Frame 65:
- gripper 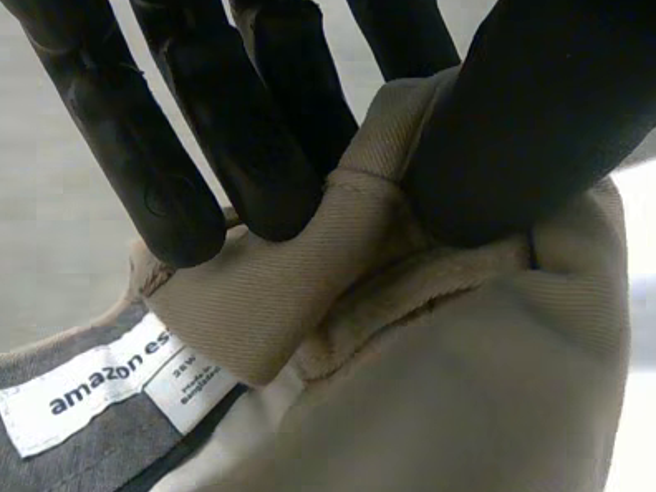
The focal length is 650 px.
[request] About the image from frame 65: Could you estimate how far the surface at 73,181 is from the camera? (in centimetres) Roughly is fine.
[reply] 67 cm
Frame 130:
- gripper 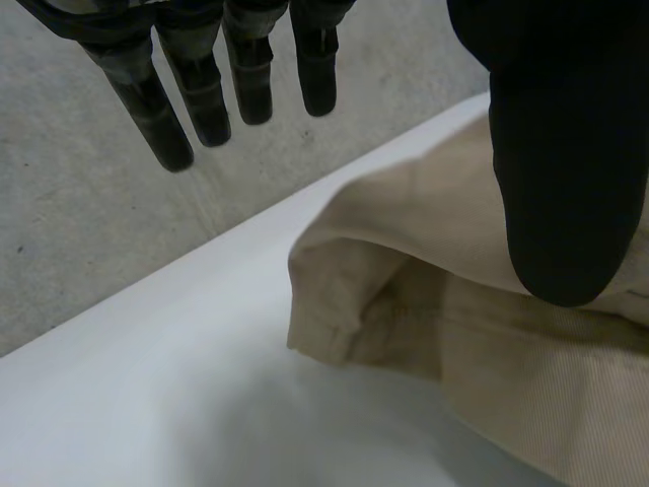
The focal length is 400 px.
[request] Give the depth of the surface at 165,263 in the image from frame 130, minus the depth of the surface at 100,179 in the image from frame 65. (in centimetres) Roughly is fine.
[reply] -14 cm
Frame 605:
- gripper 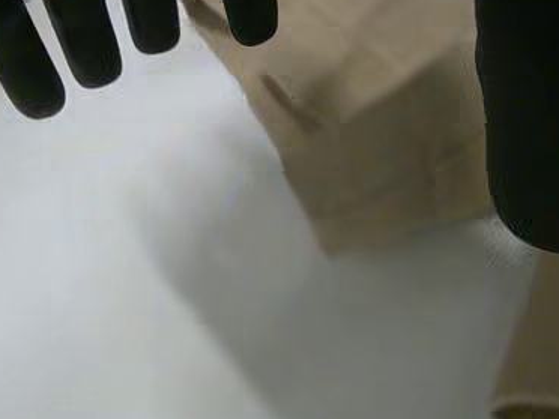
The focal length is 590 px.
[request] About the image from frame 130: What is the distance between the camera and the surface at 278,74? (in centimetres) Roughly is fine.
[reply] 61 cm
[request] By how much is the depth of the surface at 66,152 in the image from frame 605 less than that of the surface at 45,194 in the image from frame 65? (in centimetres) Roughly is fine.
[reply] 26 cm
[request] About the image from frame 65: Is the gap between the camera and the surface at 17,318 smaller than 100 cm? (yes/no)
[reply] yes
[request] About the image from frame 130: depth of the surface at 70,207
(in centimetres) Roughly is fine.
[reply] 48 cm
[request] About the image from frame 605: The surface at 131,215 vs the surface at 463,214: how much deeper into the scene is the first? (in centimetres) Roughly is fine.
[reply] 8 cm
